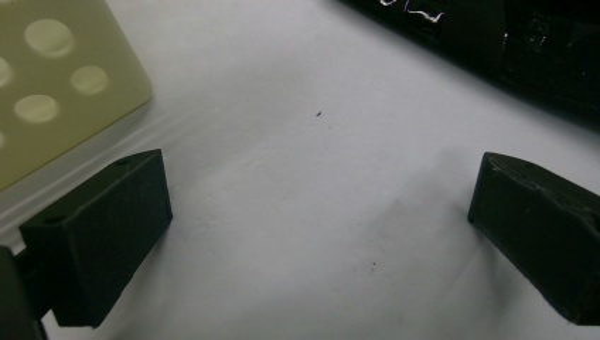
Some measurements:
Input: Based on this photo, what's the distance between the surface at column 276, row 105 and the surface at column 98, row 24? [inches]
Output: 2.2 inches.
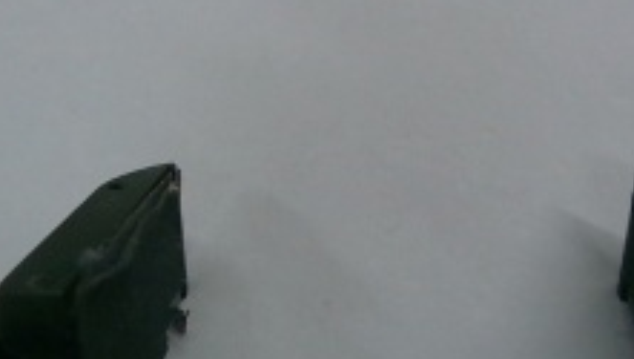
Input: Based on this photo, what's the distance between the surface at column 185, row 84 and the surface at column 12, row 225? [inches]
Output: 1.6 inches.
